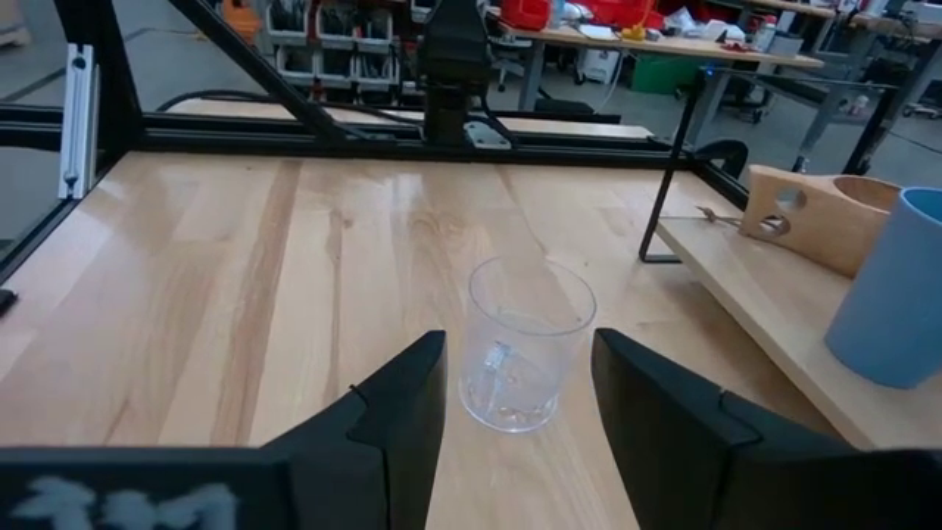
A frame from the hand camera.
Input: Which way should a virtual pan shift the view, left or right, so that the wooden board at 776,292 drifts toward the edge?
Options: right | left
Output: left
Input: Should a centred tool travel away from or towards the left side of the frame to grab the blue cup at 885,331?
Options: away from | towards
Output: away from
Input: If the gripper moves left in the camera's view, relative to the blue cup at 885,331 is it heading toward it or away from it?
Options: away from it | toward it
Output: away from it
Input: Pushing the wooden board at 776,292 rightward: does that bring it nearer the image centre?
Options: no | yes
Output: no
